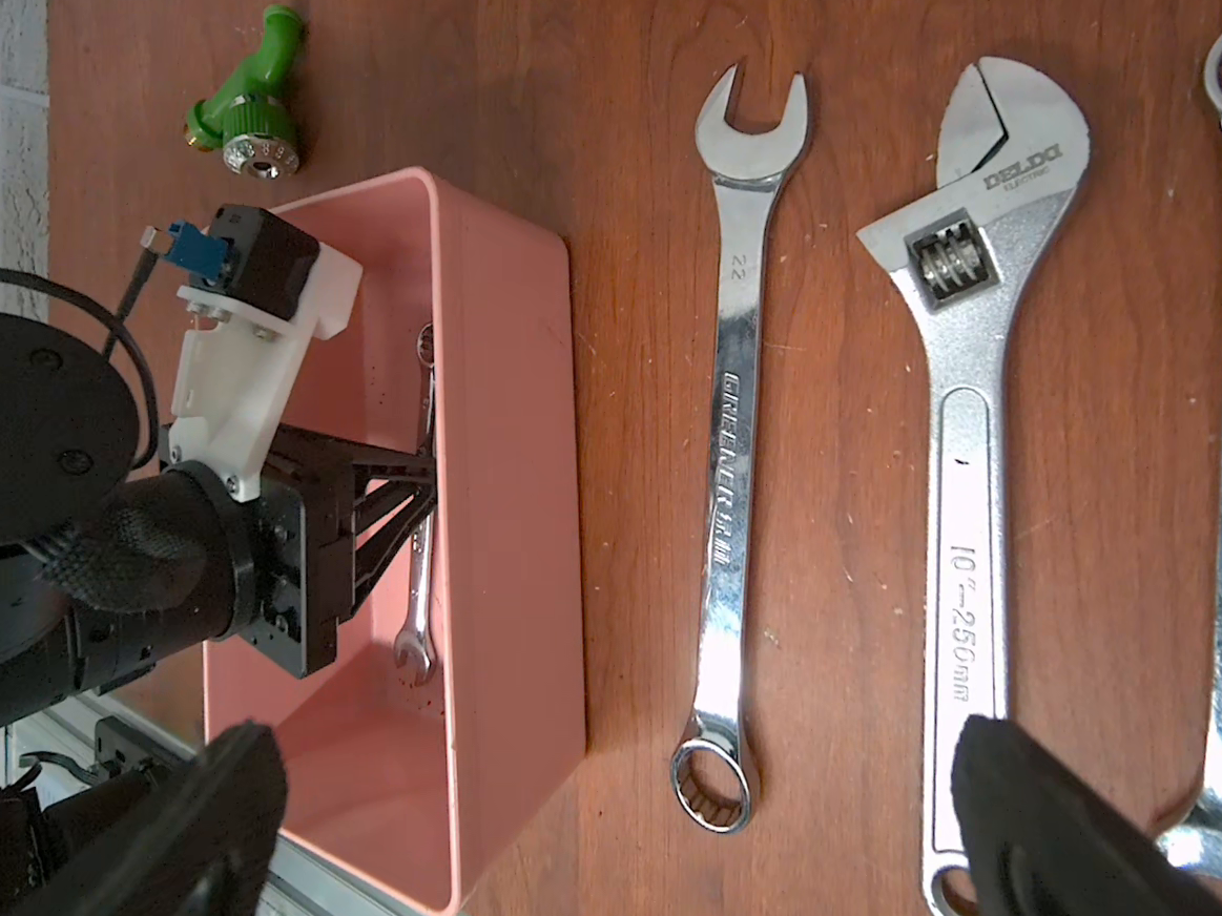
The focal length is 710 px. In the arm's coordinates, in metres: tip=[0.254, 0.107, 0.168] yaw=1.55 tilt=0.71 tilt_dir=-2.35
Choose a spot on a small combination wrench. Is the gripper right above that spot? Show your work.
Small combination wrench: at (750, 162)
Going straight down, the gripper lands at: (895, 540)
Gap right in the image ≈ -0.049 m
Gap up in the image ≈ 0.120 m
Image right, in the arm's axes = (cos(yaw), sin(yaw)) = (cos(1.55), sin(1.55)) = (0.021, 1.000)
Image up, in the arm's axes = (-sin(yaw), cos(yaw)) = (-1.000, 0.021)
Move = gap right × image right + gap up × image up = -0.049 × (0.021, 1.000) + 0.120 × (-1.000, 0.021) = (-0.121, -0.046) m
New position = tip + move = (0.254, 0.107) + (-0.121, -0.046) = (0.133, 0.061) m
Length of the move = √((-0.121)² + (-0.046)²) = 0.129 m
Lined up (within 0.02 m)? 0.129 ≥ 0.02, so no
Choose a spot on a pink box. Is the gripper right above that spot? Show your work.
Pink box: at (420, 771)
Going straight down, the gripper lands at: (895, 540)
Gap right in the image ≈ -0.193 m
Gap up in the image ≈ -0.112 m
Image right, in the arm's axes = (cos(yaw), sin(yaw)) = (cos(1.55), sin(1.55)) = (0.021, 1.000)
Image up, in the arm's axes = (-sin(yaw), cos(yaw)) = (-1.000, 0.021)
Move = gap right × image right + gap up × image up = -0.193 × (0.021, 1.000) + (-0.112) × (-1.000, 0.021) = (0.108, -0.195) m
New position = tip + move = (0.254, 0.107) + (0.108, -0.195) = (0.362, -0.088) m
Length of the move = √(0.108² + (-0.195)²) = 0.223 m
Lined up (within 0.02 m)? 0.223 ≥ 0.02, so no
